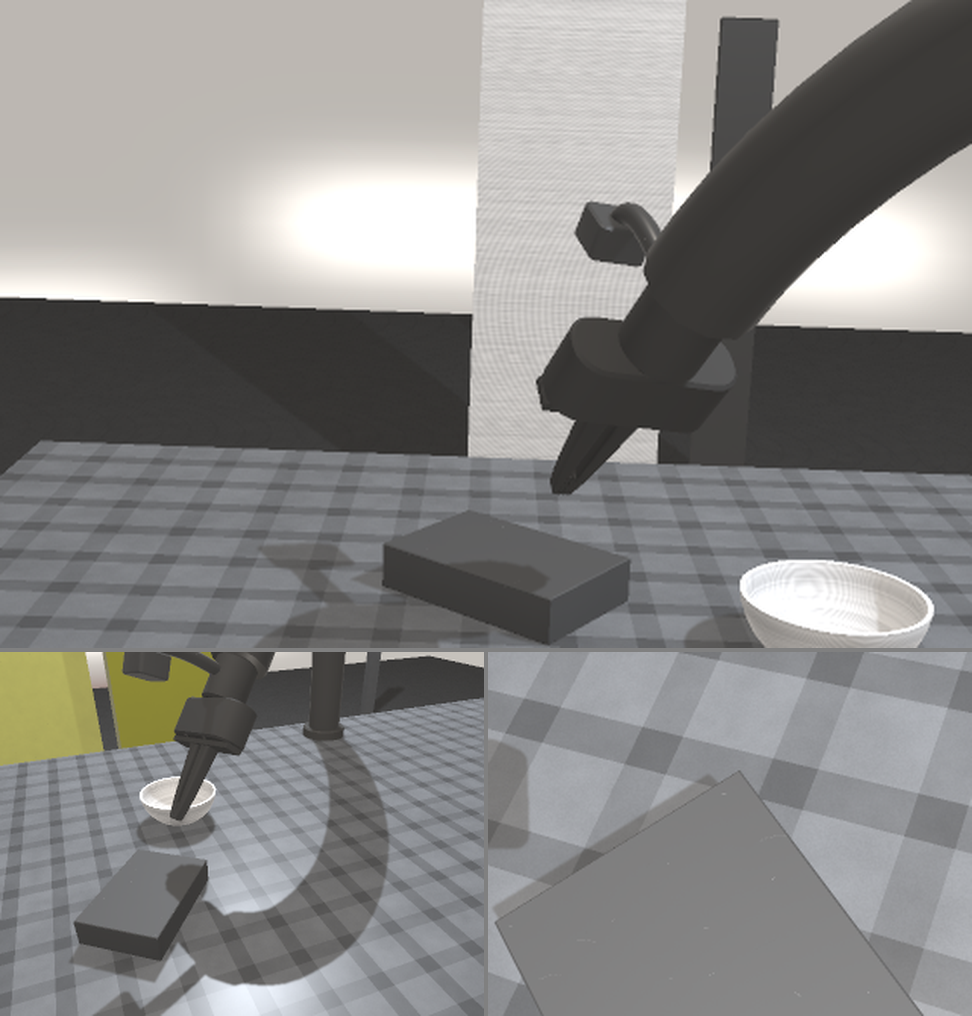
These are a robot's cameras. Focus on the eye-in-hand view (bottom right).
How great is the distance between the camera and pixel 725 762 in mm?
280

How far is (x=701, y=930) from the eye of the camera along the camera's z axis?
21.8 cm

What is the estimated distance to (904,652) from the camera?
0.949 feet

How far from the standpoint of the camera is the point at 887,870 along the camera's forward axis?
0.250 m

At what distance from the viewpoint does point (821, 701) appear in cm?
28.5

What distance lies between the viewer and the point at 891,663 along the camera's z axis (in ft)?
0.945

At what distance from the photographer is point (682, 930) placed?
0.219 metres

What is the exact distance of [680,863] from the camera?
229 millimetres
